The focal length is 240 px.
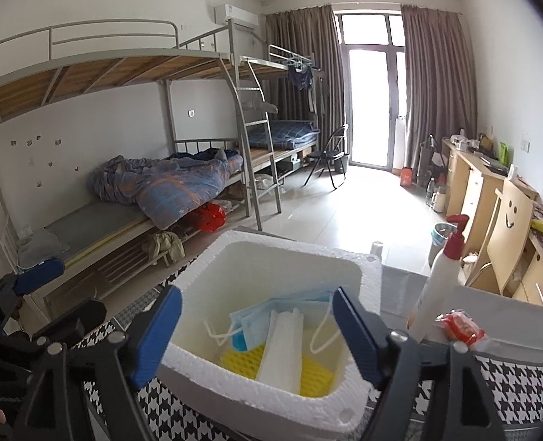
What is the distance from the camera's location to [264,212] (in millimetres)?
2369

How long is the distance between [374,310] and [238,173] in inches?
80.19

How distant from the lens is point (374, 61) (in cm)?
283.7

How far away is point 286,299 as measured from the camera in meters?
0.268

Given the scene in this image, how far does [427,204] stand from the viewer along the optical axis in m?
2.400

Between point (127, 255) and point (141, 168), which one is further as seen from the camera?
point (141, 168)

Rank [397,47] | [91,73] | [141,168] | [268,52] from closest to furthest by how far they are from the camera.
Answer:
[91,73]
[141,168]
[268,52]
[397,47]

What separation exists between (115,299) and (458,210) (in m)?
3.124

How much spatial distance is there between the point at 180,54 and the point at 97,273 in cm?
168.7

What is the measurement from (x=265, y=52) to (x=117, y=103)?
289.5 cm

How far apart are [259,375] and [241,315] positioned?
0.064 metres

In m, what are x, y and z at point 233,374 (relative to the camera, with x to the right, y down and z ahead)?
(-0.022, 0.095, 0.124)

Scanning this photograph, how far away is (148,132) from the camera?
2143mm

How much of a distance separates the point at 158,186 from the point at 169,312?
1.400 meters

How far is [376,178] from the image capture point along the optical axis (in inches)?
126.76

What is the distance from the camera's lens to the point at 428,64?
89.44 inches

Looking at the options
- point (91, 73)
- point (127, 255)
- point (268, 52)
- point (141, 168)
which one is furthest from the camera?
point (268, 52)

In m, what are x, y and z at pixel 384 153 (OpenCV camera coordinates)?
(1.835, -1.088, 3.444)

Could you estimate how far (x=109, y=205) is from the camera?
157.1 centimetres

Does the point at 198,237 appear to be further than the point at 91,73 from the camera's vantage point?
Yes

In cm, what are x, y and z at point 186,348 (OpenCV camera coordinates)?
(-8.0, 12.2, 19.4)

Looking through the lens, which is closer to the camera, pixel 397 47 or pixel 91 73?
pixel 91 73

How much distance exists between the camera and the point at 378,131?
10.957 feet
